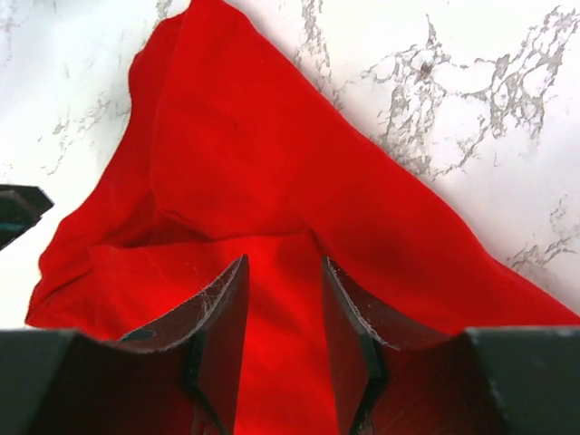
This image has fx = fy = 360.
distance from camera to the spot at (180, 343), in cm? About 6.5 centimeters.
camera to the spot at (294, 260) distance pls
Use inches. About 6.7 inches.
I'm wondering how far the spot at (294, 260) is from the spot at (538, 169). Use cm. About 11.0 centimeters.
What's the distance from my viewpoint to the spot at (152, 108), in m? About 0.204 meters.
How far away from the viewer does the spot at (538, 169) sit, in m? About 0.141 meters.
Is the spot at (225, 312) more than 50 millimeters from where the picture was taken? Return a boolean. True
